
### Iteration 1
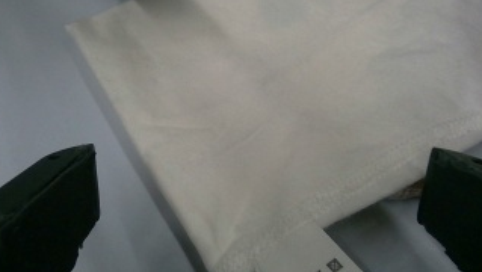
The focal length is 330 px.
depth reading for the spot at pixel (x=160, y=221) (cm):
11.4
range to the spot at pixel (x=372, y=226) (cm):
10.9

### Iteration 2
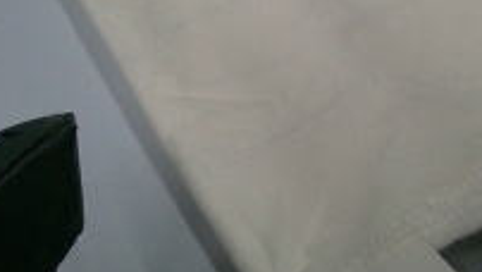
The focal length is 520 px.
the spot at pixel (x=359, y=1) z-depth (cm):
13.2

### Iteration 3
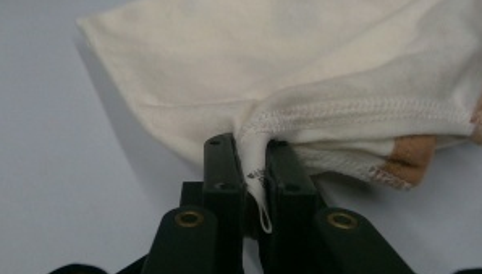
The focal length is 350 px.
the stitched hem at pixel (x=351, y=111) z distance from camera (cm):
9.3
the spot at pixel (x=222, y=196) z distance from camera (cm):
7.5
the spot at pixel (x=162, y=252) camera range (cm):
5.9
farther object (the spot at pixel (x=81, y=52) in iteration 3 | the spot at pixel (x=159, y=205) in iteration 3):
spot at pixel (x=81, y=52) in iteration 3
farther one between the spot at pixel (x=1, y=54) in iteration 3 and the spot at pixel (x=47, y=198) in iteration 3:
spot at pixel (x=1, y=54) in iteration 3
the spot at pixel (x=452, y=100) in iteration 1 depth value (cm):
10.9
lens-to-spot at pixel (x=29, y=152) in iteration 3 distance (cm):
13.6
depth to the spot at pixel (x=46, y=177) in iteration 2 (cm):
7.9
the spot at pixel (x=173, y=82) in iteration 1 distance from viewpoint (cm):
12.9
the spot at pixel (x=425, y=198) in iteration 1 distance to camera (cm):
8.9
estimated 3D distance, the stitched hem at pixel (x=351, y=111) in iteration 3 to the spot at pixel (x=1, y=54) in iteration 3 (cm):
16.6
